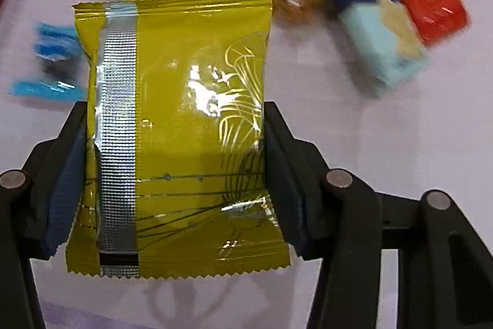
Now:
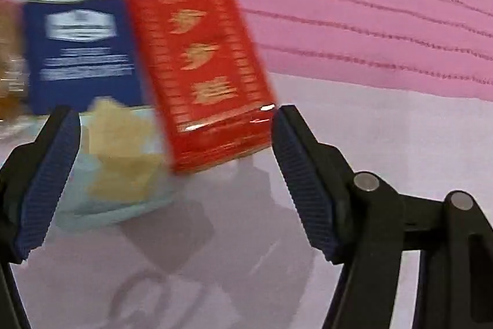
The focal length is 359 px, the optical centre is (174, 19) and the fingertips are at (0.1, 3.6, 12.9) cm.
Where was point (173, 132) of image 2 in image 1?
[415, 18]
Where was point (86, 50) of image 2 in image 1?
out of view
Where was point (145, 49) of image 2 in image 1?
out of view
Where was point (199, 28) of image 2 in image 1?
out of view
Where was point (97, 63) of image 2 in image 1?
out of view
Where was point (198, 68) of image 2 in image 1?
out of view
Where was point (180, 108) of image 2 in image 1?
[416, 4]
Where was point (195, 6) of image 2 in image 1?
out of view
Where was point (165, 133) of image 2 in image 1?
[411, 19]
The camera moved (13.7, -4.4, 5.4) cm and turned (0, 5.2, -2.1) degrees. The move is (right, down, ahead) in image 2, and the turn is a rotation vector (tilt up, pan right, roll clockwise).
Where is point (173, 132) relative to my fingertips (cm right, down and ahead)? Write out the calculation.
Match in image 1: (415, 18)
Lens distortion: too large to triangulate
Depth by eye ≈ 14.7 cm
Right of the camera ≈ -0.1 cm
Down from the camera ≈ 4.8 cm
Offset = (right, down, depth) - fingertips = (-0.1, 4.8, 14.7) - (0.1, 3.6, 12.9) = (-0.2, 1.2, 1.8) cm
Would the fingertips close on that exact spot? maybe
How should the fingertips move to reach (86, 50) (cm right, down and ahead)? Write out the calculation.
Match in image 1: out of view, so can't triangulate
Depth by eye ≈ 15.7 cm
Right of the camera ≈ -4.0 cm
Down from the camera ≈ 1.4 cm
Offset = (right, down, depth) - fingertips = (-4.0, 1.4, 15.7) - (0.1, 3.6, 12.9) = (-4.1, -2.2, 2.8) cm
Would the fingertips close on that exact spot? no
